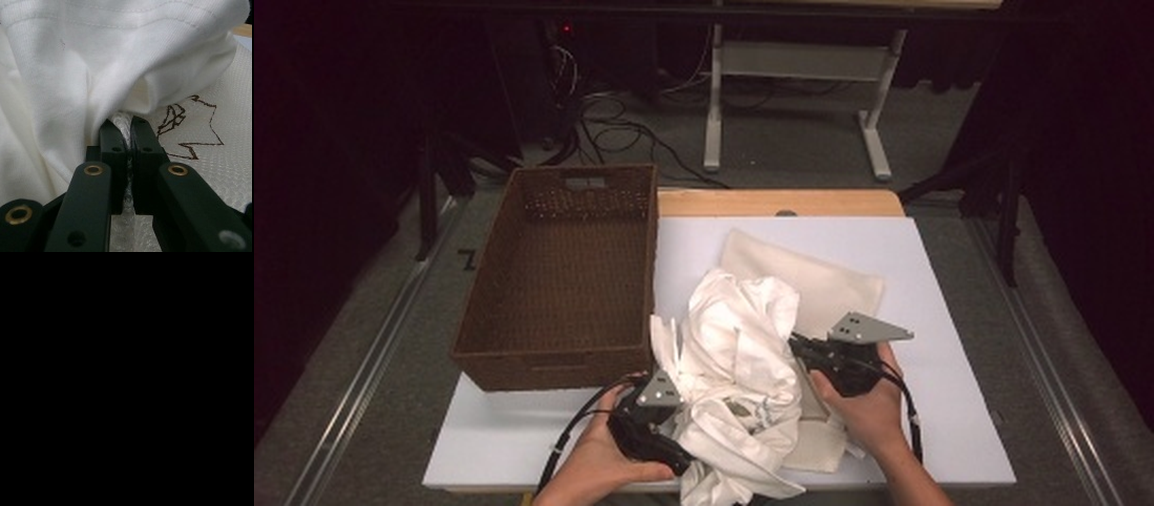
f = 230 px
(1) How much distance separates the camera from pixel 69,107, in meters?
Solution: Measured from the camera, pixel 69,107 is 0.104m away.
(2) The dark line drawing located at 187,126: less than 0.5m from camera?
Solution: Yep.
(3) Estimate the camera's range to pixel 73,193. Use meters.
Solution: Pixel 73,193 has a depth from the camera of 0.060m.
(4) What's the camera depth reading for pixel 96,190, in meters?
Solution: Pixel 96,190 has a depth from the camera of 0.062m.
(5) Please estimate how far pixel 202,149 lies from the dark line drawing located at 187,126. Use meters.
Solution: Pixel 202,149 and the dark line drawing located at 187,126 are 0.024m apart.
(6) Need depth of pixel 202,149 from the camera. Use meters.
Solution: Along the camera's viewing axis, pixel 202,149 is 0.207m out.
